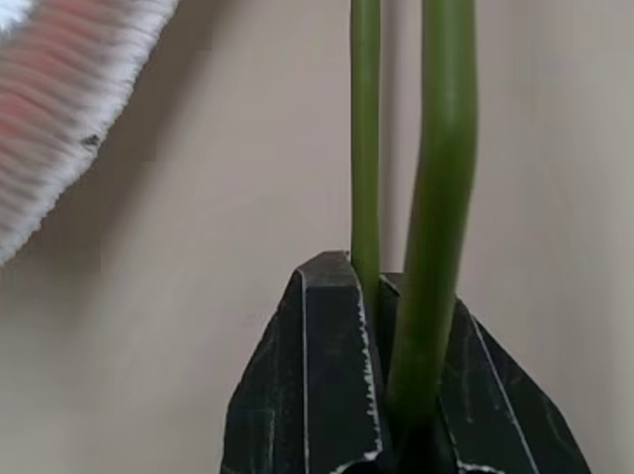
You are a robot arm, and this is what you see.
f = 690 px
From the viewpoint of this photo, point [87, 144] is 4.3 inches away.
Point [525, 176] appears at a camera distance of 4.6 inches.
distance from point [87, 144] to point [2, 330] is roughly 1.3 inches
